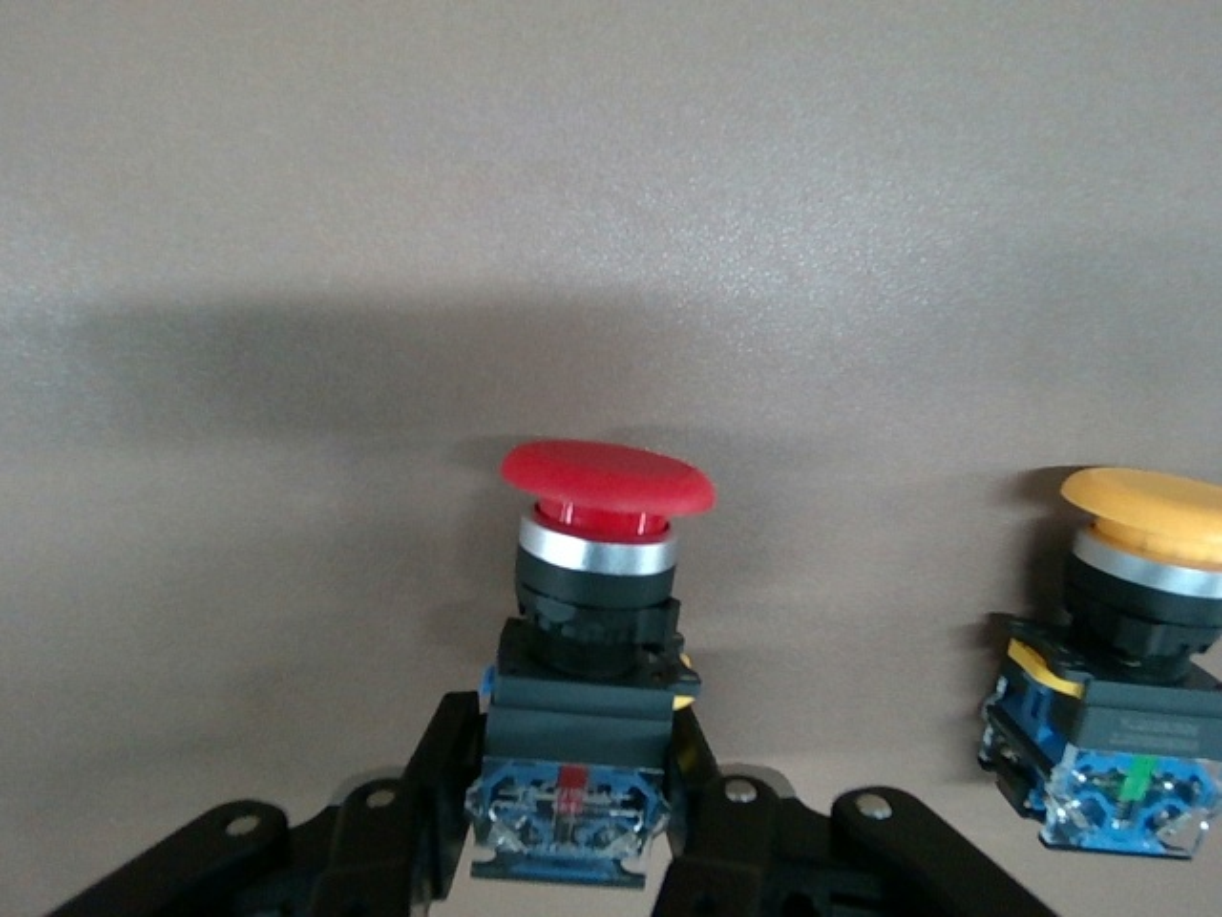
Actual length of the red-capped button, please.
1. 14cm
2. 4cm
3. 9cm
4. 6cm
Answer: 2.
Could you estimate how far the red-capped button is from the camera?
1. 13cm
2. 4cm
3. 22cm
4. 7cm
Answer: 1.
